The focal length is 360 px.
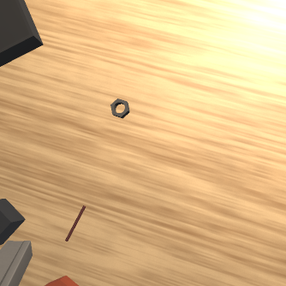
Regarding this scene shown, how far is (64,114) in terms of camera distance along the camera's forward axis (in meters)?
0.359

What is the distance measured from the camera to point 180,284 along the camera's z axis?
0.323m

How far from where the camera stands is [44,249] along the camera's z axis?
345mm

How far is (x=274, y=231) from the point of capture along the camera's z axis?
0.317m

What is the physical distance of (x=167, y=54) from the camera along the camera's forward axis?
0.351 m

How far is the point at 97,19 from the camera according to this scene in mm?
366

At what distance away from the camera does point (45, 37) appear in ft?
1.219

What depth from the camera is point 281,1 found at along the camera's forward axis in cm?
34.1
